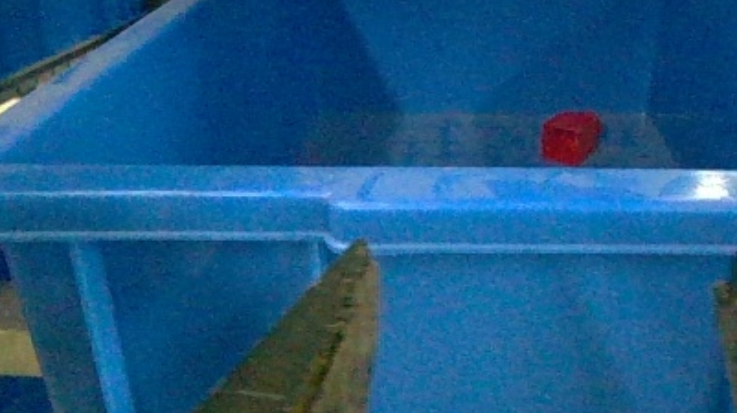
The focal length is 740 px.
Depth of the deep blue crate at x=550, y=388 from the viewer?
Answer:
The deep blue crate at x=550, y=388 sits about 22.5 centimetres away.
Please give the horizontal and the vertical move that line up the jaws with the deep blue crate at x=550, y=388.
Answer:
Slide 1.1 centimetres right and 11.9 centimetres down.
